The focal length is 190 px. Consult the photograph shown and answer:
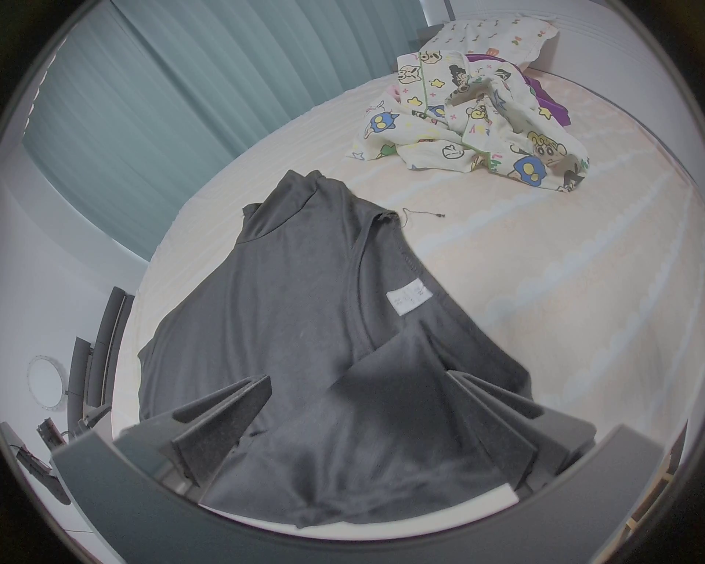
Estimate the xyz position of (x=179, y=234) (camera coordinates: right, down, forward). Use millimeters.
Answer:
(-724, -200, 611)

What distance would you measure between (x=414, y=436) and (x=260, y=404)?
0.09m

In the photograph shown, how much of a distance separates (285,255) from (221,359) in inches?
5.81

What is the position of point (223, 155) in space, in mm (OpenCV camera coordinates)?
(-968, -952, 1092)

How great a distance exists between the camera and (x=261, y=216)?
285 millimetres

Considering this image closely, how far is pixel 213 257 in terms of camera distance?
1.061 ft

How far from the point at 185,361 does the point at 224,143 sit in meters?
1.56

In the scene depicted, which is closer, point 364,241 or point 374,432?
point 374,432

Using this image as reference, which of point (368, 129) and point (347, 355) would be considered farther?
point (368, 129)

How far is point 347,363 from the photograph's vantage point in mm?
135

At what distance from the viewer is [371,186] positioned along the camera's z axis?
231 millimetres

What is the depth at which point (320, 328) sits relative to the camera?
16.0cm

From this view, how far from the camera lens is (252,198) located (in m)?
0.39

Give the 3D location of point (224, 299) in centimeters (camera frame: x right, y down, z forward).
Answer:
(-18.2, 2.4, 23.9)

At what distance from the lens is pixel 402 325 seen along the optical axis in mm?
135

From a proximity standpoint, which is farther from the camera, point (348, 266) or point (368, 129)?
point (368, 129)

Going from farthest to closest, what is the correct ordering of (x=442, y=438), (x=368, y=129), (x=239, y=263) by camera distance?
(x=239, y=263)
(x=368, y=129)
(x=442, y=438)

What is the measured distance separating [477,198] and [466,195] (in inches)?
0.46

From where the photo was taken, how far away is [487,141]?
0.482ft

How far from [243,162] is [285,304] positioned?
2.764ft

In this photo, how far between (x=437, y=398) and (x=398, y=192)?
0.670 feet

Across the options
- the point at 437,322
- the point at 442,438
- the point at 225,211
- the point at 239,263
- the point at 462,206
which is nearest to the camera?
the point at 442,438

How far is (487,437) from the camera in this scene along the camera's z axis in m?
0.05
